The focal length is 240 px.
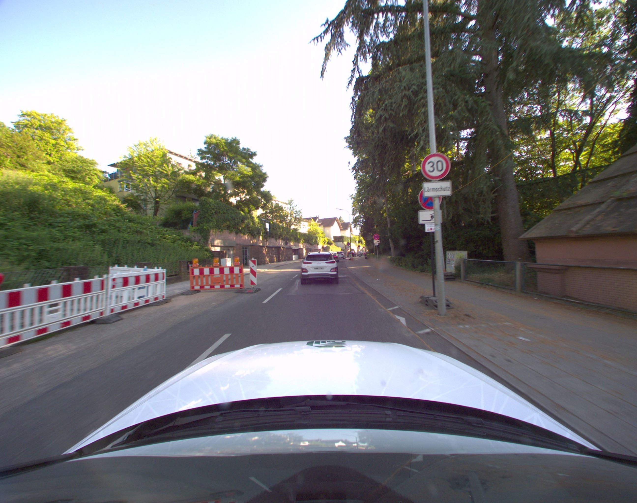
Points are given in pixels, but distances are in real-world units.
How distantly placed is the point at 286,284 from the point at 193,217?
1484 cm

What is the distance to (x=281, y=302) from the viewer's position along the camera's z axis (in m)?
7.27

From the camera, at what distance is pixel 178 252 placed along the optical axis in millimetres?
14827

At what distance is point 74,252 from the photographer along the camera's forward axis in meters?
10.7

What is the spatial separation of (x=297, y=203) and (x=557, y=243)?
4474cm

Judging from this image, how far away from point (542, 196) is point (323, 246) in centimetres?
6008

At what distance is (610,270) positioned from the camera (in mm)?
5567

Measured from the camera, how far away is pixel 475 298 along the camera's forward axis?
6448 millimetres

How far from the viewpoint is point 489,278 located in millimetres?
8413

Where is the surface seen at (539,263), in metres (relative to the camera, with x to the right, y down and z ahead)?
(6.36, 0.38, 7.01)

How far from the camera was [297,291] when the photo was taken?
9.14m

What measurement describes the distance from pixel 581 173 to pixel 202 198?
23.9m

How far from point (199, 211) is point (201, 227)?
2242 millimetres

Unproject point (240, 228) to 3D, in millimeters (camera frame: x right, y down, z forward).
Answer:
(-8673, -2254, 25149)

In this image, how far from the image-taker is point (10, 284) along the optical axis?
20.0ft

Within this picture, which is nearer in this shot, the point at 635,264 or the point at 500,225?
the point at 635,264

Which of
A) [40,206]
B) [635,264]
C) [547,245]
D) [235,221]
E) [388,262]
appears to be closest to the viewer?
[635,264]

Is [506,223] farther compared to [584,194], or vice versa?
[506,223]

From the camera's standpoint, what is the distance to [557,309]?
5.07 metres

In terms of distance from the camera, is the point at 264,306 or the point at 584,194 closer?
the point at 264,306

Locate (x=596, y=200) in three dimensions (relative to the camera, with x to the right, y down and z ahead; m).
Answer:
(7.34, -1.30, 6.38)

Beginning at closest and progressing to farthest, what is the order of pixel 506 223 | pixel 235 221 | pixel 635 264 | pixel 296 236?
pixel 635 264, pixel 506 223, pixel 235 221, pixel 296 236

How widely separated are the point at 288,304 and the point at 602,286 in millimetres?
7921
